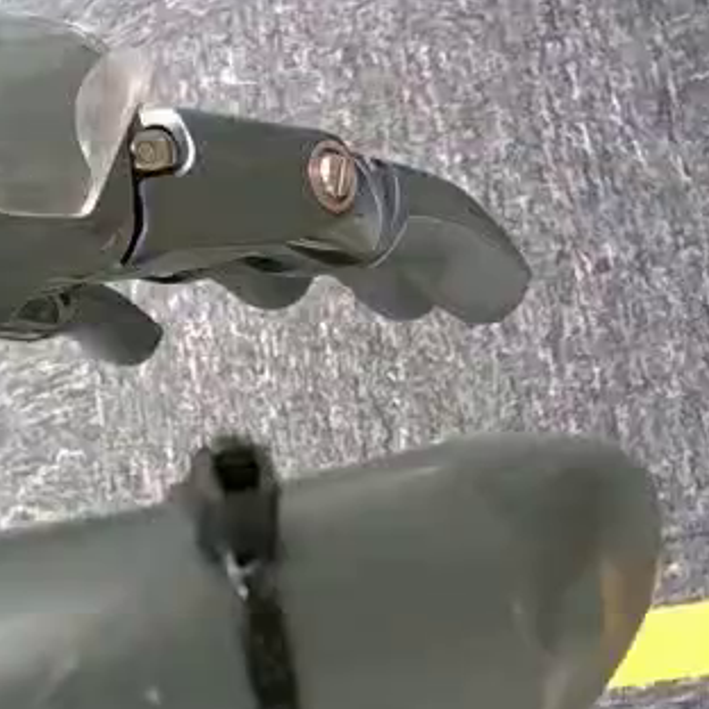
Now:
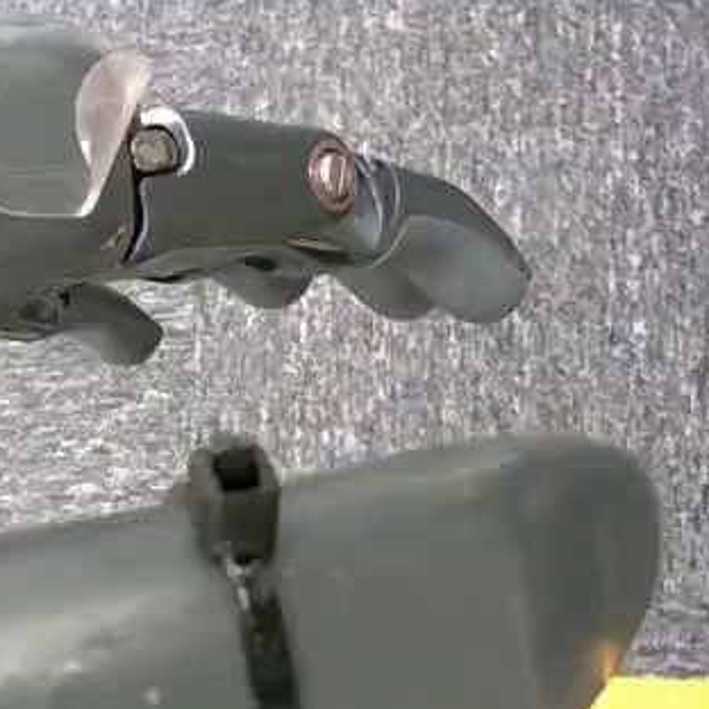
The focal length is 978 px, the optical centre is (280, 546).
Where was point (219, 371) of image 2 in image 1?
[122, 420]
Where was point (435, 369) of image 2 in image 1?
[317, 381]
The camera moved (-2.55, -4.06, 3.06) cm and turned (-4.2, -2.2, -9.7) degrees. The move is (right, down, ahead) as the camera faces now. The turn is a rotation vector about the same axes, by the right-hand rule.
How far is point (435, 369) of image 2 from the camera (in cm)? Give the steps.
Same point in image 1: (317, 381)
Lens distortion: small
Without the rotation = (317, 381) rotated by (4.2, 2.2, 9.7) degrees = (389, 318)
Shift in y = 318 - 369 = -51 px
Pixels from centre = 318 - 546 = -228 px
Depth = (focal length · move down - pixels from centre · move ahead) / shift = (978 · (-4.06) - (-228) · 3.06) / (-51) = (-3970.68 - (-697.68)) / (-51) = -3273 / (-51) = 64.2 cm
